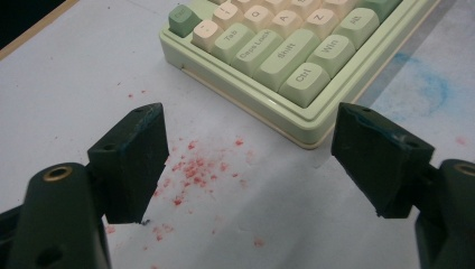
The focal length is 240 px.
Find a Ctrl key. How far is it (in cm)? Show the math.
Pixel: (309, 80)
Edge pixels: (290, 100), (320, 66)
Apparent size = √((320 − 290)² + (100 − 66)²) = 45 px
True size ≈ 2.3 cm
Depth = focal length × true size / apparent size = 240 × 2.3 / 45 = 12.3 cm
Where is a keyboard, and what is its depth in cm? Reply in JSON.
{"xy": [290, 56], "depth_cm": 13.2}
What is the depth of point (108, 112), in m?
0.20
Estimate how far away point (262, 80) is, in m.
0.14
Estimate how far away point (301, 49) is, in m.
0.13
